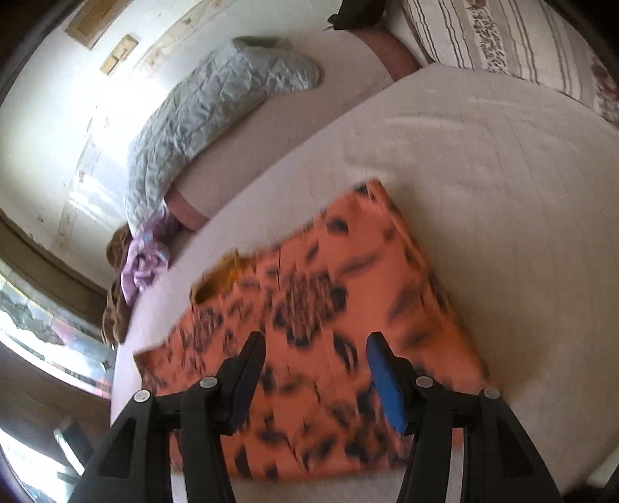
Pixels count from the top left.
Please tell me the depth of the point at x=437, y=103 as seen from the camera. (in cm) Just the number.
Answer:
25.5
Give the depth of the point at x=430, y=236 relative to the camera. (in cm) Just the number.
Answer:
17.9
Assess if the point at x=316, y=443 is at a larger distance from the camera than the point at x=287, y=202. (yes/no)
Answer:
no
